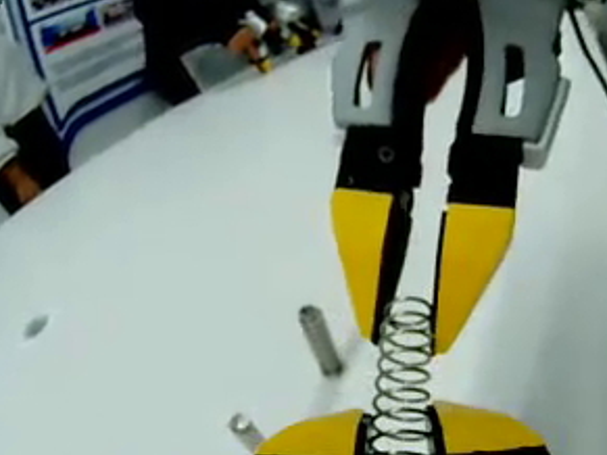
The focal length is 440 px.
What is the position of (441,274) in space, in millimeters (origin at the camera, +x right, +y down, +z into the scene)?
(40, 14, 123)

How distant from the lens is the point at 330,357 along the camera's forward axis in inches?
11.19

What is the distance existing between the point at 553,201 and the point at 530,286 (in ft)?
0.406

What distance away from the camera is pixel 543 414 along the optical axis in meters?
0.211

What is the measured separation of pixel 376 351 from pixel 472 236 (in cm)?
19.7

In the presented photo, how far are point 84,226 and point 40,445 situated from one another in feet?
1.442

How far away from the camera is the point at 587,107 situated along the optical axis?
1.718 ft

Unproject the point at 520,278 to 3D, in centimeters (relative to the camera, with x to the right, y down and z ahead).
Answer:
(16.3, 4.1, 30.6)

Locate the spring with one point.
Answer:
(407, 370)

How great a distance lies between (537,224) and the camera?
0.352m

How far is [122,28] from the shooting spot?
2259 mm

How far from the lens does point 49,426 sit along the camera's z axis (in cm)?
31.5

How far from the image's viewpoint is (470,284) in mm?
120

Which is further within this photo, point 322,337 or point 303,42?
point 303,42

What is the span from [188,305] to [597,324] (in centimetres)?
34.7

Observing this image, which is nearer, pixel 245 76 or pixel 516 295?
pixel 516 295

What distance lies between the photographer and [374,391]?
0.886ft

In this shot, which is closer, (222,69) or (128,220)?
(128,220)
